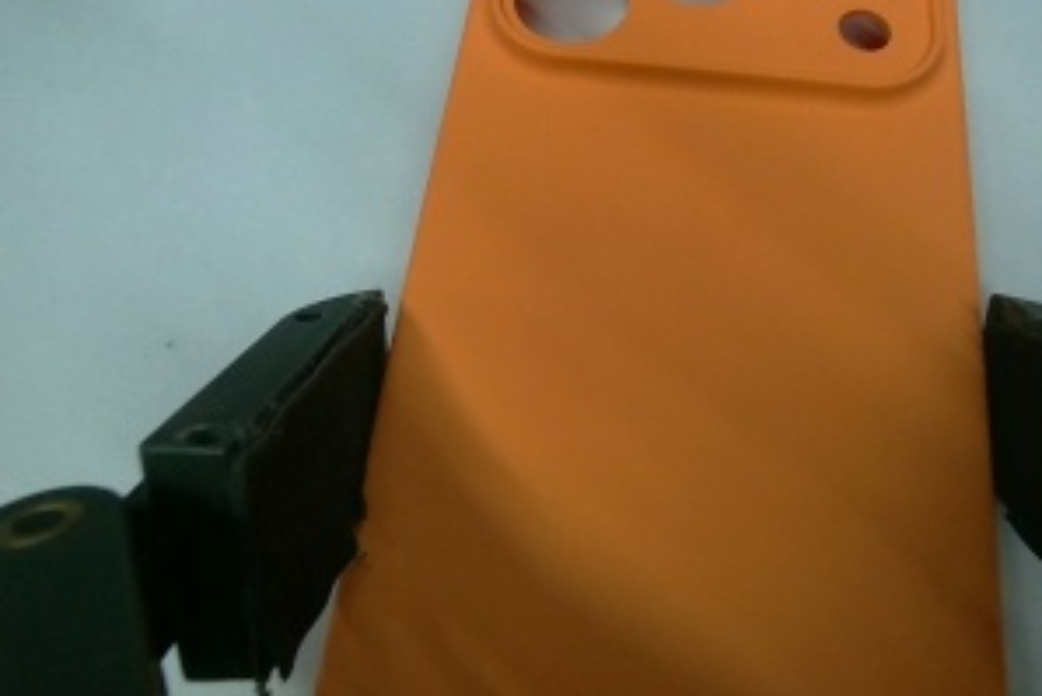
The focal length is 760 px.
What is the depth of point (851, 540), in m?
0.08
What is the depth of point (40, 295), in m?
0.11
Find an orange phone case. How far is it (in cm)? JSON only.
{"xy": [683, 512], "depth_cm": 7.8}
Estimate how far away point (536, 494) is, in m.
0.08
